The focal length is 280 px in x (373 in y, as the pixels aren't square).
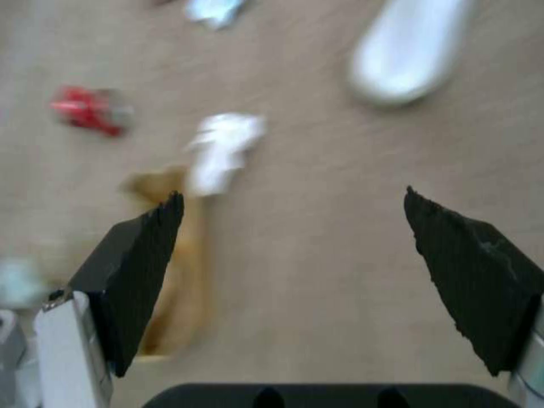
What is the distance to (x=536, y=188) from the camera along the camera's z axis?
0.302 m

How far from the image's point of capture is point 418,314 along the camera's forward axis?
0.285m

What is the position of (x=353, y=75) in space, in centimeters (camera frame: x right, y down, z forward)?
(12.0, -14.3, 40.6)

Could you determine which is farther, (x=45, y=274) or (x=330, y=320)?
(x=45, y=274)

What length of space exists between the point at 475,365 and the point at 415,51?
28.9cm

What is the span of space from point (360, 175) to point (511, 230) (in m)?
0.163

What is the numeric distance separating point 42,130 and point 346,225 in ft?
1.876

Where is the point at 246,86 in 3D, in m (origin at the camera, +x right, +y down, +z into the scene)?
(-0.041, -0.141, 0.441)

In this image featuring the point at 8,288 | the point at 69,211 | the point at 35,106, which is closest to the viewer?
the point at 8,288

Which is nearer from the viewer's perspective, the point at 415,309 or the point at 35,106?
the point at 415,309

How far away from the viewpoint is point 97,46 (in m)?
0.572

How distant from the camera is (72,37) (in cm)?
60.5

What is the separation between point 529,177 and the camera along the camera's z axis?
308mm

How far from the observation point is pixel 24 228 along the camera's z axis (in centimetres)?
44.4

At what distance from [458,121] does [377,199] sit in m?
0.132

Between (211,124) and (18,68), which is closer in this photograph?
(211,124)

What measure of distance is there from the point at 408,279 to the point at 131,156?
16.58 inches

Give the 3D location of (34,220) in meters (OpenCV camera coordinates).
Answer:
(-0.387, 0.020, 0.444)

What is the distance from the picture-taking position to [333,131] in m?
0.380

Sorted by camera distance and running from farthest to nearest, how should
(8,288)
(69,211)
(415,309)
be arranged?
(69,211), (8,288), (415,309)

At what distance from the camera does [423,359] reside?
0.888ft

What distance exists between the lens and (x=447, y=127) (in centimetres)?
34.8

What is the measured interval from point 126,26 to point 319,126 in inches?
18.16
